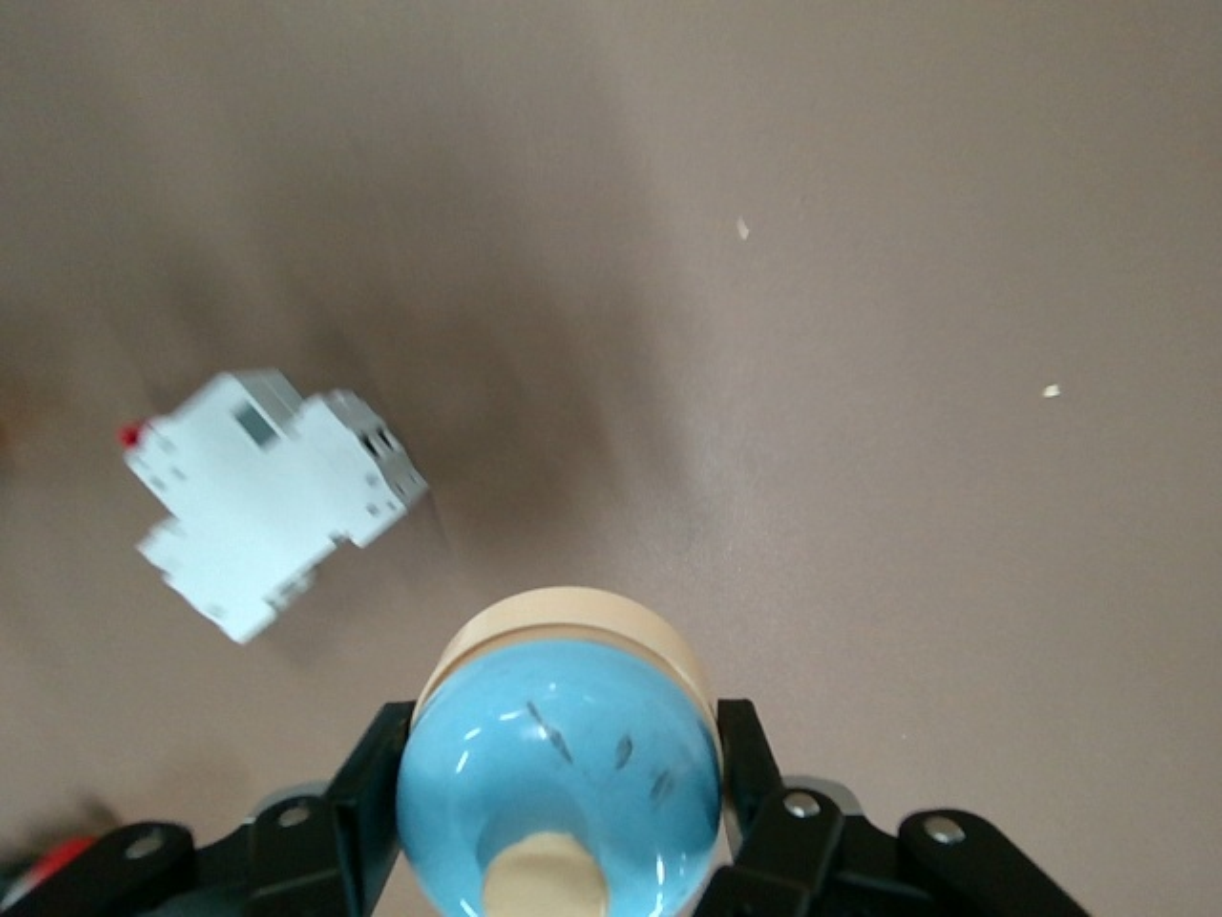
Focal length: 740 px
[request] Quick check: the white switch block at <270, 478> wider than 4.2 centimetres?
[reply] yep
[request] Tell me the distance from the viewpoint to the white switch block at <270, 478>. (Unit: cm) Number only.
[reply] 22.8
